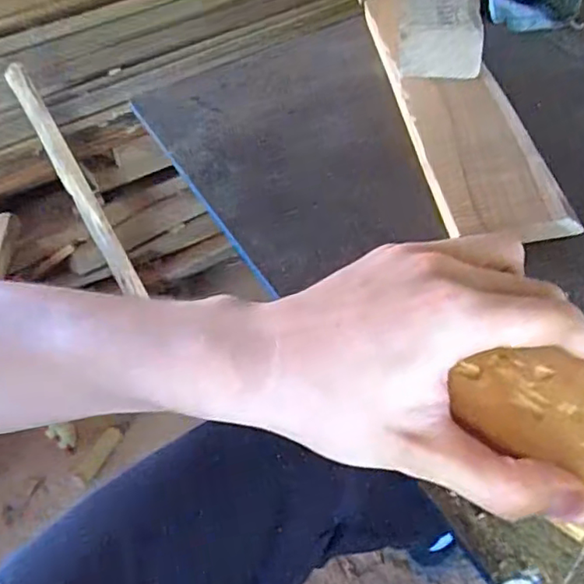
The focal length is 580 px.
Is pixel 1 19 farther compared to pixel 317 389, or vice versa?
pixel 1 19

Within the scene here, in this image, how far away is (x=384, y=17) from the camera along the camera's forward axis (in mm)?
523

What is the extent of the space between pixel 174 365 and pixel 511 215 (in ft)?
0.68

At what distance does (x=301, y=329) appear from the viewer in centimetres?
22.3

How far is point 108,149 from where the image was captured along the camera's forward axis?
1247mm

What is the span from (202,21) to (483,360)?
127.2 centimetres

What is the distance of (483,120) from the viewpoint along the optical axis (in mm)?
380

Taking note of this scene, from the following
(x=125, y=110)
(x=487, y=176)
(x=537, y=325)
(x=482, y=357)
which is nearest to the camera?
(x=537, y=325)

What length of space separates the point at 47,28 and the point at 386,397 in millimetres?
1308

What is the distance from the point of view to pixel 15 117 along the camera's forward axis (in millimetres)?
1224

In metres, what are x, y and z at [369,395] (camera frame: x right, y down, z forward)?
(0.028, 0.037, 0.209)

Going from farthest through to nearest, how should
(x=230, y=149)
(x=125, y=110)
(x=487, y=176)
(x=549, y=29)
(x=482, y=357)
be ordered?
(x=125, y=110) > (x=549, y=29) > (x=230, y=149) > (x=487, y=176) > (x=482, y=357)

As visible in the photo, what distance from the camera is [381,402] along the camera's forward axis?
0.684ft

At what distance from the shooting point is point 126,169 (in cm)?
124.0

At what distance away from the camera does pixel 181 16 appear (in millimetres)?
1271

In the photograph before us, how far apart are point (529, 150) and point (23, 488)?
3.493 ft

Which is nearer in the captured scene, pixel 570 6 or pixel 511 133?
pixel 511 133

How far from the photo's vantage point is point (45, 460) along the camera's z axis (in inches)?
42.75

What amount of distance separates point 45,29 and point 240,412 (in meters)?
1.27

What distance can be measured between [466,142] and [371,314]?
209 mm

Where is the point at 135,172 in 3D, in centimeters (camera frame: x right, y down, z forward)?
(-33.1, -25.5, 123.5)

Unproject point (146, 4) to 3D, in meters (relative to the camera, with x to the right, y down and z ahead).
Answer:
(-0.316, -0.624, 1.242)

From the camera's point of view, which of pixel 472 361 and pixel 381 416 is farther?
pixel 472 361
